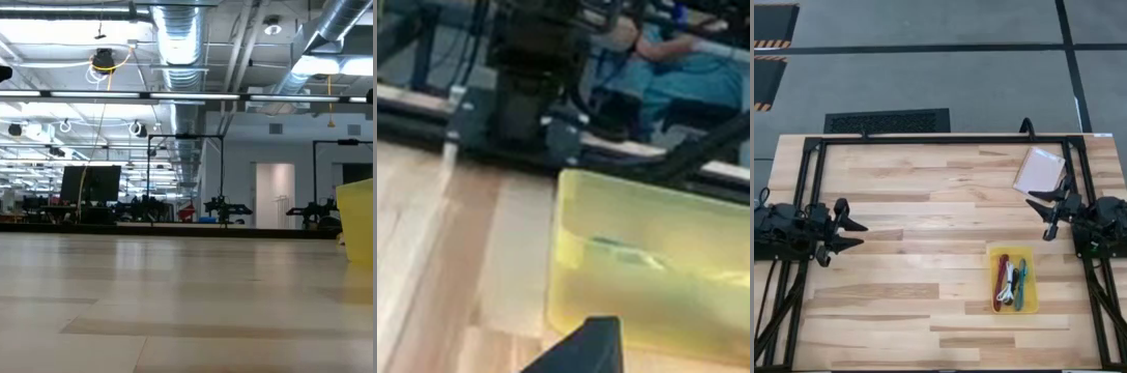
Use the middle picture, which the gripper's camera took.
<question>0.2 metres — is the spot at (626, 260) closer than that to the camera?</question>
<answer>no</answer>
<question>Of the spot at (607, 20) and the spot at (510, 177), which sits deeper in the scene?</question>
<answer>spot at (510, 177)</answer>
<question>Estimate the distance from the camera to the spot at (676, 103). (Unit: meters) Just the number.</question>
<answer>2.605</answer>
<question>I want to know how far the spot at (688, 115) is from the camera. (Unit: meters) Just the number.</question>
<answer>2.618</answer>
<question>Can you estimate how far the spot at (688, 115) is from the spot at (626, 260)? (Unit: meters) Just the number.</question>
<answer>2.204</answer>
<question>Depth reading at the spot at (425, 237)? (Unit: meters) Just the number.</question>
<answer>0.586</answer>
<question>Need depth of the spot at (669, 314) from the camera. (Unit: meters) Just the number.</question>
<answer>0.473</answer>
